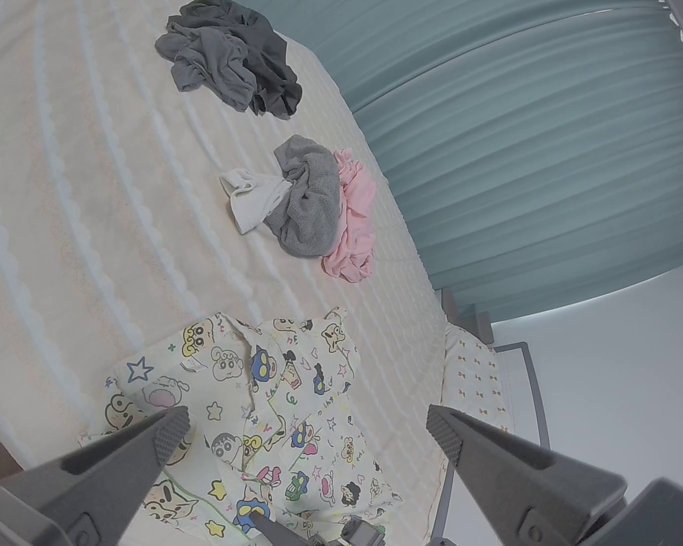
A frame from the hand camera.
Q: Give me the range from the camera to the spot at pixel (417, 283).
A: 1.137 m
B: 2.067 m
A: A
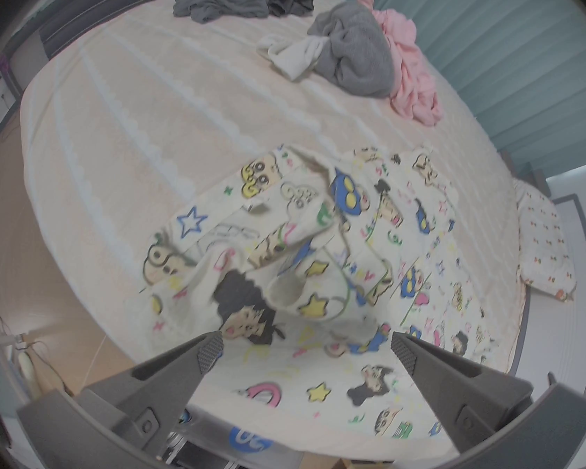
Q: Give me the range from the camera to the spot at pixel (373, 269).
A: 0.047 m
B: 0.168 m
C: 0.025 m
D: 0.089 m
A: B
